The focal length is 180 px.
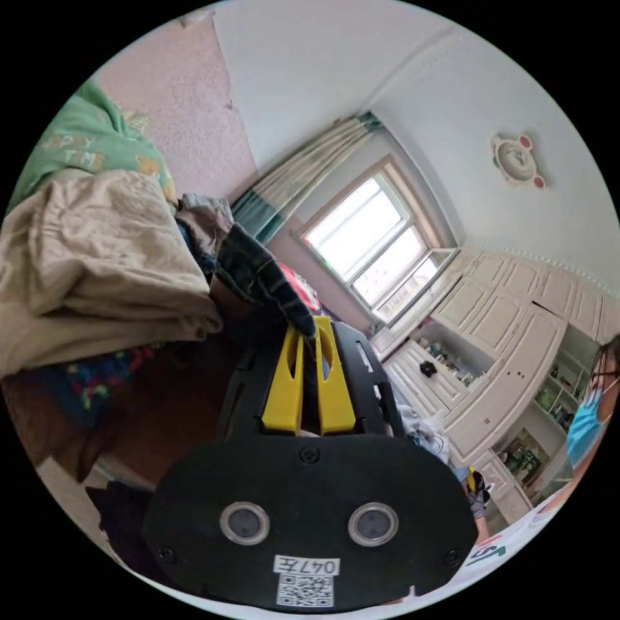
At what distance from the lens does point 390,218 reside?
3.227 metres

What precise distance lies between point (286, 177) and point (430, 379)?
3809 millimetres

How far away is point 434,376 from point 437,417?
25.16 inches

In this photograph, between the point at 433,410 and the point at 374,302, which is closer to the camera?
the point at 433,410

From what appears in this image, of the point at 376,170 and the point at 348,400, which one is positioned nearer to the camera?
the point at 348,400

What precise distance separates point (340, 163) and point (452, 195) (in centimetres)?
210.2

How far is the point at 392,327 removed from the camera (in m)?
3.242

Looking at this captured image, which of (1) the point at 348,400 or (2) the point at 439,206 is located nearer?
(1) the point at 348,400

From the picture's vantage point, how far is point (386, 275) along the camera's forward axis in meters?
3.654

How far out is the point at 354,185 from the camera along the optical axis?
2.835 metres

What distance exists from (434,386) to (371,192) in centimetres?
363.1

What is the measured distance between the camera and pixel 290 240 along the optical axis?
3010mm

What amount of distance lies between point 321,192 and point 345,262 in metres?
1.414

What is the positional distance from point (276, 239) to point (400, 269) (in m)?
2.651

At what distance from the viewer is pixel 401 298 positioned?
351.0 centimetres

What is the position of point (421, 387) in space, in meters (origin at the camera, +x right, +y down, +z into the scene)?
(1.574, 1.029, 2.218)

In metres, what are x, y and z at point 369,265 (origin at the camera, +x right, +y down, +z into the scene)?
(1.149, -0.980, 3.424)

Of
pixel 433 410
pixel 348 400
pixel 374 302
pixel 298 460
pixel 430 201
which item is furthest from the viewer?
pixel 374 302

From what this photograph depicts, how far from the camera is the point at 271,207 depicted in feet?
8.266

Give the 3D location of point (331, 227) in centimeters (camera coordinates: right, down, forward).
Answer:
(37.5, -166.0, 318.6)

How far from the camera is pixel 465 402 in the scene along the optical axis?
5.478 ft

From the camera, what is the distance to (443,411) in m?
1.798

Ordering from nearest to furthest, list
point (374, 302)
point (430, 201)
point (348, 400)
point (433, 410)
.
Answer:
1. point (348, 400)
2. point (433, 410)
3. point (430, 201)
4. point (374, 302)
